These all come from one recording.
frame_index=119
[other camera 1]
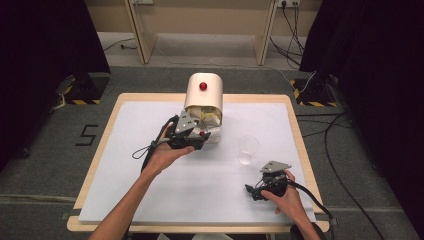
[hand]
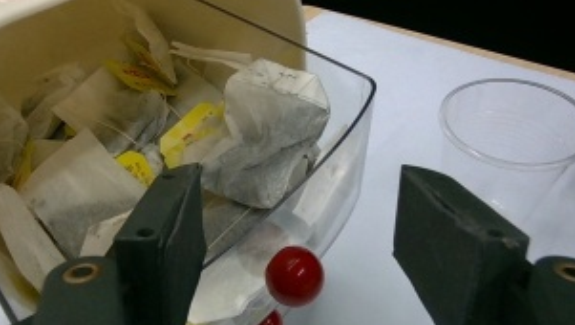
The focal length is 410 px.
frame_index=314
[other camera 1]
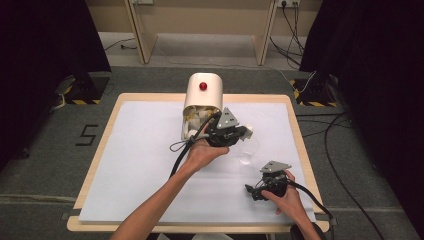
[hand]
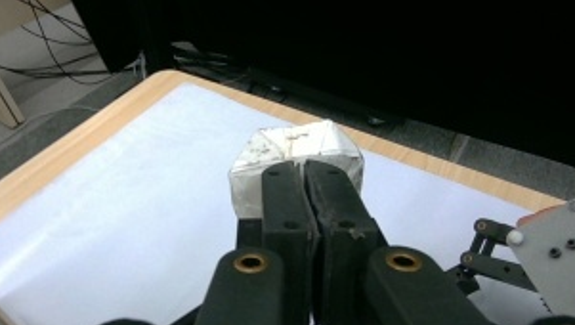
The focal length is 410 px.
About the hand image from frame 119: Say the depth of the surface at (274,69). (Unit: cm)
roughly 16.0 cm
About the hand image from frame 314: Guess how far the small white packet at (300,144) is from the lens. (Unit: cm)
roughly 13.6 cm
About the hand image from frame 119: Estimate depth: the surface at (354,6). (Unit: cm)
roughly 131.1 cm
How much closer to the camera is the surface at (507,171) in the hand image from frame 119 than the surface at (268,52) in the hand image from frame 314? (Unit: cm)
110.9 cm
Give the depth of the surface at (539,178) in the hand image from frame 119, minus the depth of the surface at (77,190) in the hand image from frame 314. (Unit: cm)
-17.2 cm
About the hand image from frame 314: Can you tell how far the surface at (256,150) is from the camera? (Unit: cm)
roughly 13.7 cm
